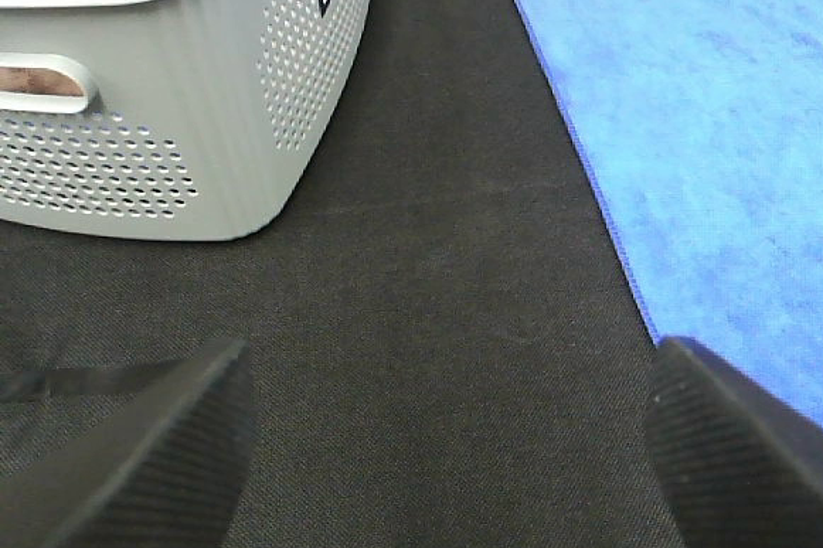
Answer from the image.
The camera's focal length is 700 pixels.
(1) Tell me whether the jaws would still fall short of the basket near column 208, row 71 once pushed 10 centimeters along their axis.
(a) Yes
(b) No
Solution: (a) Yes
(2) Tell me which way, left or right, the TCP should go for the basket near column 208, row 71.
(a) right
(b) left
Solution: (b) left
